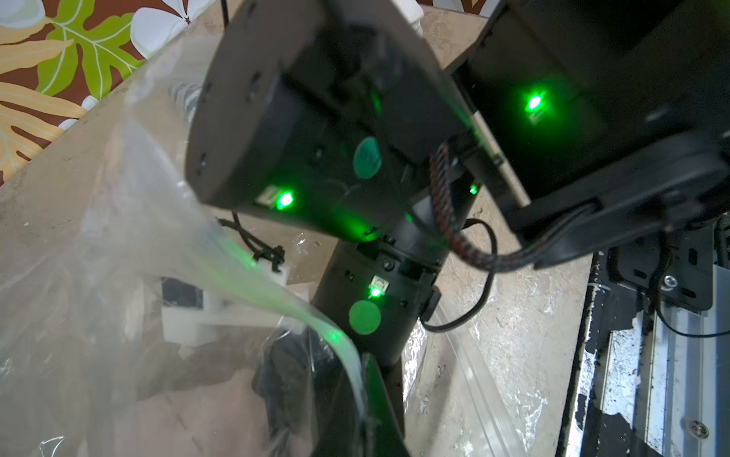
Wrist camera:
### What's the camera depth reading for the surface at (x=365, y=360) (cm)? Round it. Tell me briefly.
9 centimetres from the camera.

### What's the camera depth reading for the surface at (x=513, y=409) (cm)? Round it. Tell me briefly.
21 centimetres from the camera.

### What's the camera depth reading for the surface at (x=96, y=113) (cm)? Round it. Tell me briefly.
41 centimetres from the camera.

### What's the camera depth reading for the surface at (x=65, y=120) (cm)? Round it. Tell me briefly.
42 centimetres from the camera.

### What's the camera depth reading for the surface at (x=424, y=268) (cm)? Round it. Tell me briefly.
11 centimetres from the camera.

### What's the camera depth reading for the surface at (x=567, y=256) (cm)? Round it. Tell me briefly.
8 centimetres from the camera.

### The surface at (x=580, y=251) is how far from the camera (cm)? Round it. Tell me briefly.
Looks like 8 centimetres.

### Measure the straight-line distance from the surface at (x=424, y=268) to the surface at (x=365, y=360). [cm] Round it. Tell me briefly.
Around 4 centimetres, point to point.

